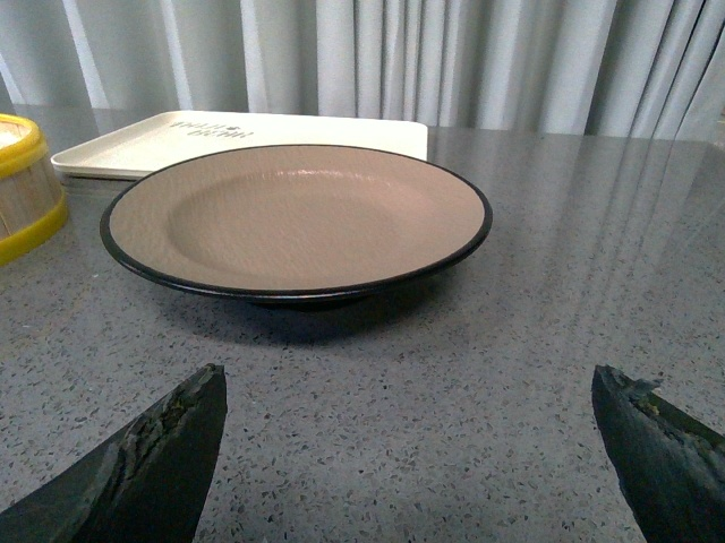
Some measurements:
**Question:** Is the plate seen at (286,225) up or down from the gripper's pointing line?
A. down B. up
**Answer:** A

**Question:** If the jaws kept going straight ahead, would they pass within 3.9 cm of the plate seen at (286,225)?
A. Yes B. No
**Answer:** B

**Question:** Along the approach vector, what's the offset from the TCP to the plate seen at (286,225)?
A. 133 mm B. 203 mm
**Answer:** B

